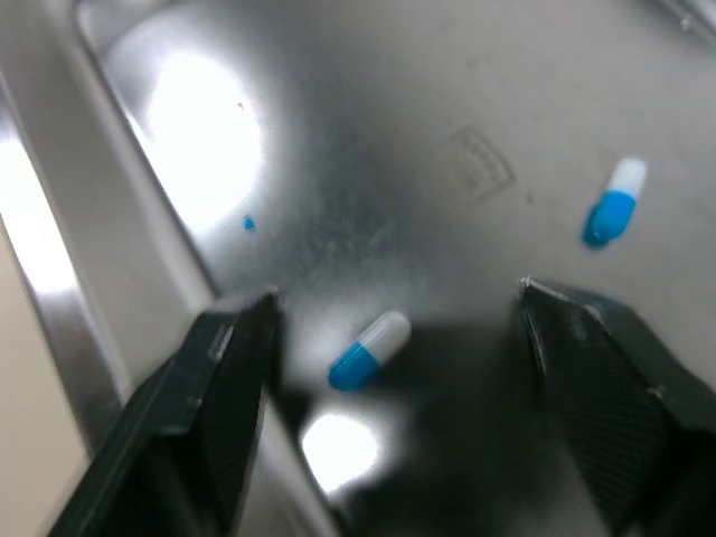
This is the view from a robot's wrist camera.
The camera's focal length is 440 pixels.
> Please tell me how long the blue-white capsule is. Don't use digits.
One inch.
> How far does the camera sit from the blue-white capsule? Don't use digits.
Four inches.
